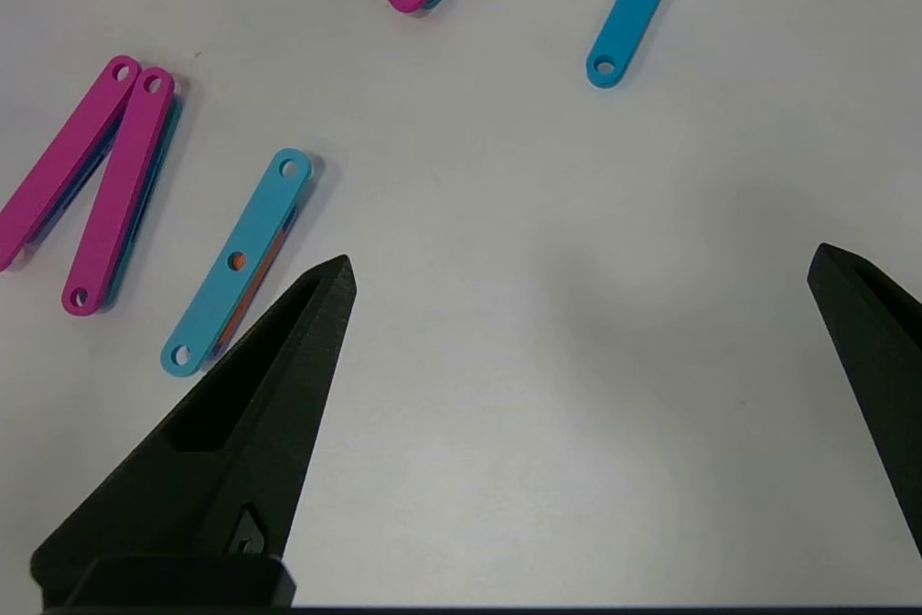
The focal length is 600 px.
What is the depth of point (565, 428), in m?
0.256
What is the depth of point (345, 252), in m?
0.282
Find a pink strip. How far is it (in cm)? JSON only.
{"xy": [62, 160], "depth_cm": 29.8}
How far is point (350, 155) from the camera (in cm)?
29.1
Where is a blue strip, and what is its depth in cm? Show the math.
Location: (273, 199)
Opposite edges: (175, 375), (302, 153)
Apparent size = sqrt((302 - 175)^2 + (375 - 153)^2) = 256 px
True size ≈ 11.7 cm
Depth = focal length * true size / apparent size = 600 * 11.7 / 256 = 27.4 cm
